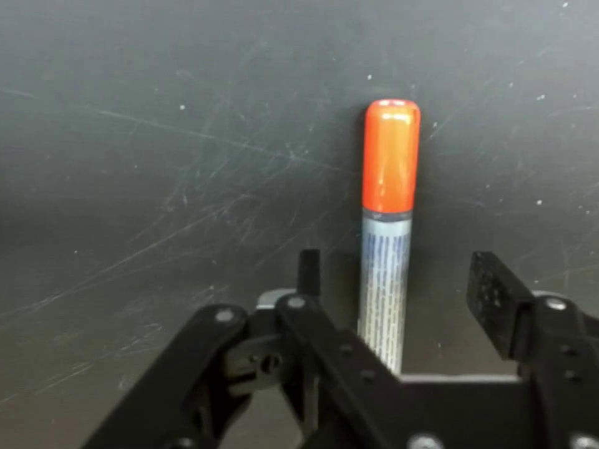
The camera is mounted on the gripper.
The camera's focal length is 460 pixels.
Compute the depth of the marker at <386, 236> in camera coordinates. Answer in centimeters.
about 16.0 cm

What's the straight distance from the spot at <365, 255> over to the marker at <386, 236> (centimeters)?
about 1.3 cm

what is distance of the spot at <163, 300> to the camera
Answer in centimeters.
about 19.2 cm

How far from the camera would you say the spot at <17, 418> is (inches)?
about 8.5 in

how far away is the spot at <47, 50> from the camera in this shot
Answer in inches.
about 6.1 in

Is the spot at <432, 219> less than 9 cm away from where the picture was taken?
nope

